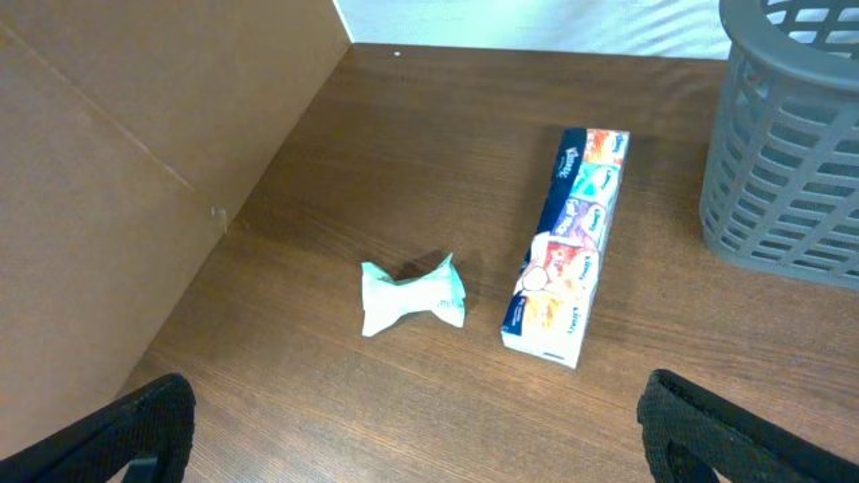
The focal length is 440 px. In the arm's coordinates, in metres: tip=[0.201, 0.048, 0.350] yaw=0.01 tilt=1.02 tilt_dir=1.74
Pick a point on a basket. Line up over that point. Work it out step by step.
Basket: at (780, 192)
Going straight down, the gripper lands at: (528, 478)
Offset right in the image ~ 0.206 m
Offset up in the image ~ 0.171 m
Image right, in the arm's axes = (cos(yaw), sin(yaw)) = (cos(0.01), sin(0.01)) = (1.000, 0.010)
Image up, in the arm's axes = (-sin(yaw), cos(yaw)) = (-0.010, 1.000)
Move = offset right * image right + offset up * image up = 0.206 * (1.000, 0.010) + 0.171 * (-0.010, 1.000) = (0.204, 0.173) m
New position = tip + move = (0.201, 0.048) + (0.204, 0.173) = (0.405, 0.221) m
Distance to move = sqrt(0.204**2 + 0.173**2) = 0.267 m
Lined up to begin with (within 0.02 m)? 0.267 >= 0.02, so no
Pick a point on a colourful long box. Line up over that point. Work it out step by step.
Colourful long box: at (544, 326)
Going straight down, the gripper lands at: (528, 478)
Offset right in the image ~ 0.031 m
Offset up in the image ~ 0.123 m
Image right, in the arm's axes = (cos(yaw), sin(yaw)) = (cos(0.01), sin(0.01)) = (1.000, 0.010)
Image up, in the arm's axes = (-sin(yaw), cos(yaw)) = (-0.010, 1.000)
Move = offset right * image right + offset up * image up = 0.031 * (1.000, 0.010) + 0.123 * (-0.010, 1.000) = (0.030, 0.123) m
New position = tip + move = (0.201, 0.048) + (0.030, 0.123) = (0.231, 0.171) m
Distance to move = sqrt(0.030**2 + 0.123**2) = 0.127 m
Lined up to begin with (within 0.02 m)? 0.127 >= 0.02, so no
